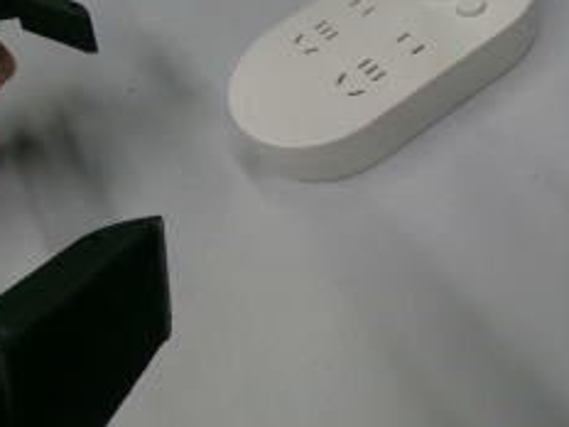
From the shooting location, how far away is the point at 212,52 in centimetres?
36.0

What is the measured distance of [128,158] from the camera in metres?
0.334

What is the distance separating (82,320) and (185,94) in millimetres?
289

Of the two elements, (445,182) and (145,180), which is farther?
(145,180)

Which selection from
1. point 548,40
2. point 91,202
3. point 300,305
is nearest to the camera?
point 300,305

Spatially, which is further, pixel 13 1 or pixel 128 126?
pixel 128 126

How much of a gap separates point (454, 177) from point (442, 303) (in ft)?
0.205

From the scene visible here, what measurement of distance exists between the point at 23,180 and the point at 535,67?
312 mm

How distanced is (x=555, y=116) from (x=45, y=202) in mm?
291

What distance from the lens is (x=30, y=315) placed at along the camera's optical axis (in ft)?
0.226

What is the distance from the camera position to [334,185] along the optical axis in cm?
26.8

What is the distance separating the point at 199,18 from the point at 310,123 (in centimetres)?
17.8

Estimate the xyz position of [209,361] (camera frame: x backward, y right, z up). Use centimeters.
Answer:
(-24.4, -3.2, -6.5)

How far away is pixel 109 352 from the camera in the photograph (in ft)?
0.266

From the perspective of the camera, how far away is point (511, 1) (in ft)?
0.810

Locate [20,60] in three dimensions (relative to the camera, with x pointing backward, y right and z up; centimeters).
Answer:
(-43.6, -19.8, 11.8)

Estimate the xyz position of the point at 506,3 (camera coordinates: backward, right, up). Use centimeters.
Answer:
(-24.7, 11.0, 10.4)

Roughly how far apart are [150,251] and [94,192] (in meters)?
0.254

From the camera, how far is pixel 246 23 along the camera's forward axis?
14.33 inches

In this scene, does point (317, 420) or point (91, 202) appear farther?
point (91, 202)

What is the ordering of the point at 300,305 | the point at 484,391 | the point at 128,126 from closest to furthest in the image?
the point at 484,391 → the point at 300,305 → the point at 128,126

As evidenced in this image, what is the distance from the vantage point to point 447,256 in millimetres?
225

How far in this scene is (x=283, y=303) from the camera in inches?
9.65
